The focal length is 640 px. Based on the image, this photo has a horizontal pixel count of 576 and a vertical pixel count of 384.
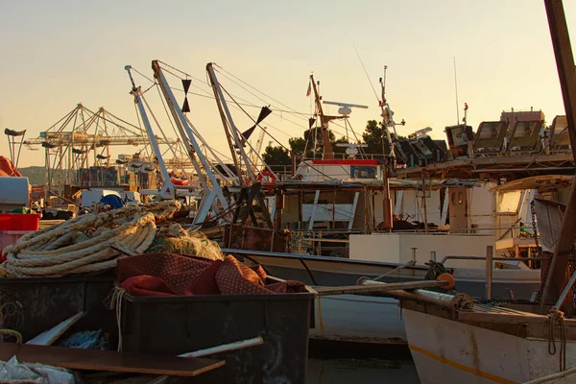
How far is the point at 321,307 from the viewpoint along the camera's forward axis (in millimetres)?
11203

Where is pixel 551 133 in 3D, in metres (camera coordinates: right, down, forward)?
(4.71, -1.04, 11.36)

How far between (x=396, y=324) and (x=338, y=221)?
42.3 feet

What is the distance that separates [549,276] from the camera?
7.38 meters

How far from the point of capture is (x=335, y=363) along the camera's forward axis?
1153 cm

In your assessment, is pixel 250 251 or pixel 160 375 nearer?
pixel 160 375

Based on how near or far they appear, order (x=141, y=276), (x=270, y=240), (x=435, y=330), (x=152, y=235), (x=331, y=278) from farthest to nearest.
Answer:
(x=270, y=240) > (x=331, y=278) > (x=435, y=330) > (x=152, y=235) > (x=141, y=276)

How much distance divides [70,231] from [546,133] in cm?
900

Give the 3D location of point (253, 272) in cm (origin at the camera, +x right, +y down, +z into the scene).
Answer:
(-29, 69, 546)

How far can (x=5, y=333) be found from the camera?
5500mm

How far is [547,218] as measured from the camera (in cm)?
852

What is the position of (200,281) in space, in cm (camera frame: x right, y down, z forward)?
(-70, 71, 504)

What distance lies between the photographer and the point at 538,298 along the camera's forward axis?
26.6ft

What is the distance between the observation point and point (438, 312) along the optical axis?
726 centimetres

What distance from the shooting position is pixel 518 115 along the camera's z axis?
74.4 ft

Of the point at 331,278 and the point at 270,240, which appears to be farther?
the point at 270,240

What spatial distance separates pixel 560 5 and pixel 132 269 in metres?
5.05

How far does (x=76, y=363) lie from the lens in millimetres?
4242

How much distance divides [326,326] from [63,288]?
6.39 meters

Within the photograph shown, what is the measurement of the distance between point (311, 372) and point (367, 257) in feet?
7.82

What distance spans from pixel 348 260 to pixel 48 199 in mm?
40685

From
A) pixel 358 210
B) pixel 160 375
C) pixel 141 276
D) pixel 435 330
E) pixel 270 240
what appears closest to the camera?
pixel 160 375

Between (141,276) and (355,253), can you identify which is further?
(355,253)
